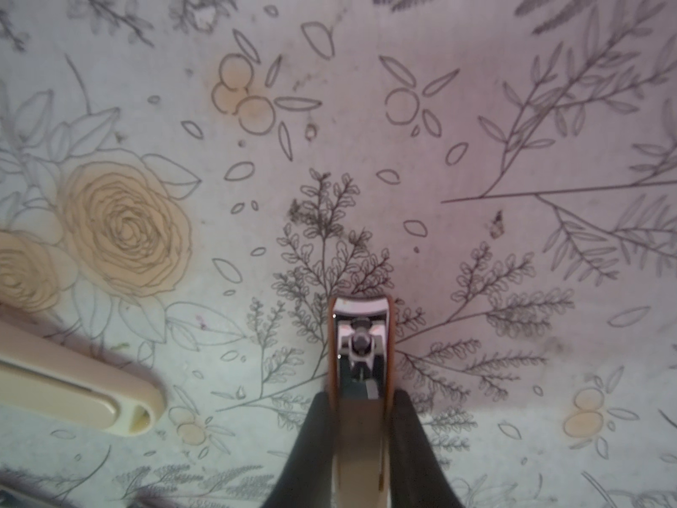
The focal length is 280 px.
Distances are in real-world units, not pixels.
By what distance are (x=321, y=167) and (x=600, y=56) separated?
73mm

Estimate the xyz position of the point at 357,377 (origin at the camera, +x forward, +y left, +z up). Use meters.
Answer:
(0.084, -0.006, -0.034)

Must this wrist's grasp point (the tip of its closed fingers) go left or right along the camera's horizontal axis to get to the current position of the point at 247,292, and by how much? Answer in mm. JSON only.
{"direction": "left", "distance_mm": 36}

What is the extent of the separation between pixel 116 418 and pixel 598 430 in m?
0.17

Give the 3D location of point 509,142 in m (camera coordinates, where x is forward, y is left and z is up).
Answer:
(0.072, -0.045, 0.028)

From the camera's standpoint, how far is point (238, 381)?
0.10 metres

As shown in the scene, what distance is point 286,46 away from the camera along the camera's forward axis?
2.83 inches

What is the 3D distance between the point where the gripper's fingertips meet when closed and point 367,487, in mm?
25

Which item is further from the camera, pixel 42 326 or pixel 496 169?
pixel 42 326

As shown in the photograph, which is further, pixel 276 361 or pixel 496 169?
pixel 276 361

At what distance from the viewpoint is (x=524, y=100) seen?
0.07m

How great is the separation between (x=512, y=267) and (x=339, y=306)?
0.169 ft

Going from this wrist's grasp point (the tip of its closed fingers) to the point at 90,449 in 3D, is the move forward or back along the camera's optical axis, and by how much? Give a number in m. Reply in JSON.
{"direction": "forward", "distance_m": 0.024}

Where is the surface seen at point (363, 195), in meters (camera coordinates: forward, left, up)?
(0.080, -0.007, 0.015)

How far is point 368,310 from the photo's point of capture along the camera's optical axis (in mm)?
80

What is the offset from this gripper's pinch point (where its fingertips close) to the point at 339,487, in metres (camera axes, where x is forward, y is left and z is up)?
(0.001, 0.007, -0.023)

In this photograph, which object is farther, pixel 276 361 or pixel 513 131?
pixel 276 361

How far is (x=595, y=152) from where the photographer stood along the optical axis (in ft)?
0.23

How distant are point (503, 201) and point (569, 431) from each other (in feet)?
0.27

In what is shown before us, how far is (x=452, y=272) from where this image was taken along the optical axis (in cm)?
8.3

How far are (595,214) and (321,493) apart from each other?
0.10 metres

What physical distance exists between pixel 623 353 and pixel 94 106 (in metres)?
0.17

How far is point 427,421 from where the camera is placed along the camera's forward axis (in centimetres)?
10.0

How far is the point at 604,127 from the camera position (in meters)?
0.07

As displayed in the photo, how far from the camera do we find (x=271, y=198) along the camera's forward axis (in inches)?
3.27
